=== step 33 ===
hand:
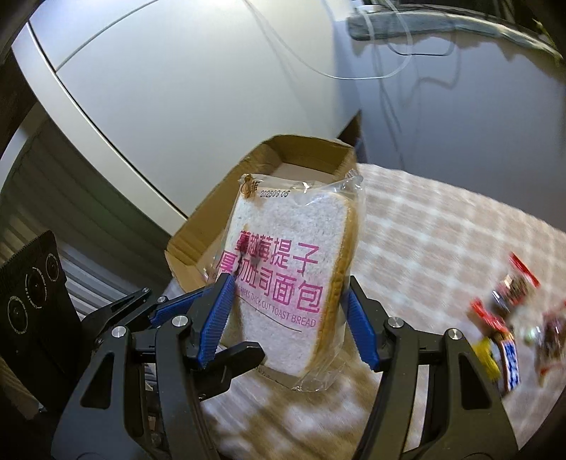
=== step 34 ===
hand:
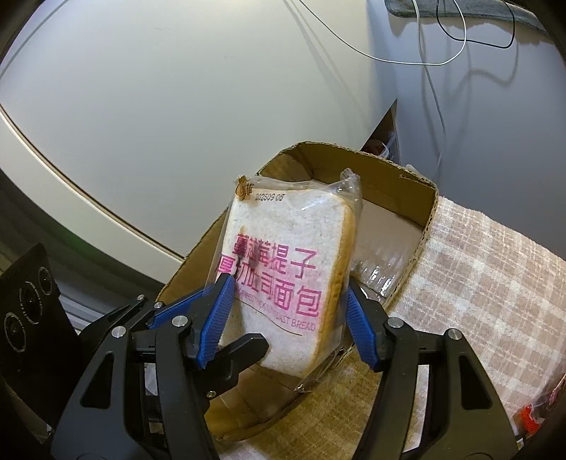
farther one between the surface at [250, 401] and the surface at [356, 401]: the surface at [250, 401]
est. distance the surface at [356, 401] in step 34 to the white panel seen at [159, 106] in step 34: 32.5 cm
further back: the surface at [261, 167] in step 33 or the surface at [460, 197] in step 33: the surface at [261, 167] in step 33
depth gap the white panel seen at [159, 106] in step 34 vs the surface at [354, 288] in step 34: 7.3 cm
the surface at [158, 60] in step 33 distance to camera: 21.5 cm
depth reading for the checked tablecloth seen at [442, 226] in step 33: 20.4 cm
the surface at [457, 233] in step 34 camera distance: 15.6 cm
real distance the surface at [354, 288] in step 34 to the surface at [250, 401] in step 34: 16.5 cm
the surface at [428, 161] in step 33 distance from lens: 61.6 cm
